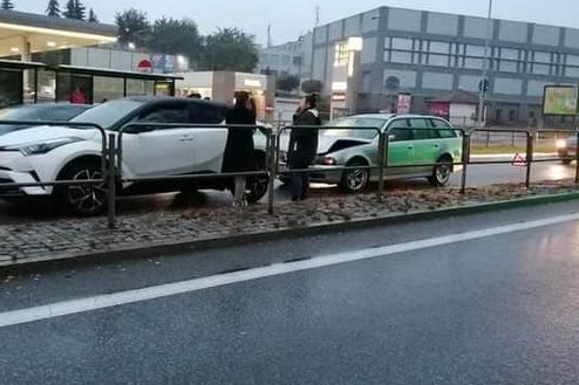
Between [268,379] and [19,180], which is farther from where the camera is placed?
[19,180]

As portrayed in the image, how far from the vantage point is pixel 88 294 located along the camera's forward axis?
17.4 ft

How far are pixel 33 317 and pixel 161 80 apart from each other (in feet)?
71.3

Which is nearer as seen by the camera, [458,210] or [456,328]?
[456,328]

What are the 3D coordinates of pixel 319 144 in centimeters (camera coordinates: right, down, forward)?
(57, -92, 1268)

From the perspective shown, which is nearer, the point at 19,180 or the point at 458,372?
the point at 458,372

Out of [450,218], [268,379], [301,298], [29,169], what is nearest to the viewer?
[268,379]

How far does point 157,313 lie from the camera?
16.2ft

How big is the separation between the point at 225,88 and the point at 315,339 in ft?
189

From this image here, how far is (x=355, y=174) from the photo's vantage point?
1258cm

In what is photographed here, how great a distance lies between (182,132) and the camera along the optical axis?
941cm

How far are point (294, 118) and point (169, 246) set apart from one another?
6854 millimetres

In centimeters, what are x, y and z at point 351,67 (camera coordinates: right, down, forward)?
(581, -1187, 6284)

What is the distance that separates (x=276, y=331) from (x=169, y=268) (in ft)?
6.07

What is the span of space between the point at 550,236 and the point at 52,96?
1869cm

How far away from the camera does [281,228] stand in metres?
7.76

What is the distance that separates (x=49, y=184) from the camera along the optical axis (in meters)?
6.89

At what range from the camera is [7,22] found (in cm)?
2579

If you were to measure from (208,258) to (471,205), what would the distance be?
5.14m

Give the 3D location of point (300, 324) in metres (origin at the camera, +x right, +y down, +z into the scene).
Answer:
(0.08, 0.97, 4.84)

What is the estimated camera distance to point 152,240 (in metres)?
6.80

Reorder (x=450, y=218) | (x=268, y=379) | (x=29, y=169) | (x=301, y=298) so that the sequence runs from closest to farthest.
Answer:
(x=268, y=379), (x=301, y=298), (x=29, y=169), (x=450, y=218)

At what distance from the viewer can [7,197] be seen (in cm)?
864
